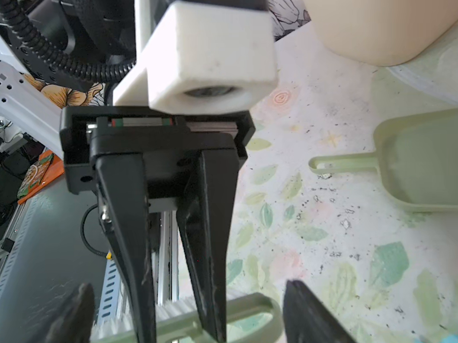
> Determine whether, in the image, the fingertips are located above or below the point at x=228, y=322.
above
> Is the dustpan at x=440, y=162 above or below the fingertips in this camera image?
above
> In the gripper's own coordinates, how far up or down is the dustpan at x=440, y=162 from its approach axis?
down: 8.8 centimetres
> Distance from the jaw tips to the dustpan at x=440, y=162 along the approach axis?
21.2 centimetres
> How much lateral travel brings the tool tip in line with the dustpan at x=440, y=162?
right: 28.7 centimetres
